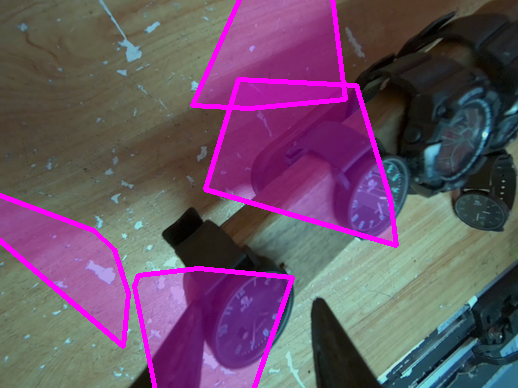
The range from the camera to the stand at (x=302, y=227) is eleven centimetres.
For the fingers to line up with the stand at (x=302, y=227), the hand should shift two centimetres right.
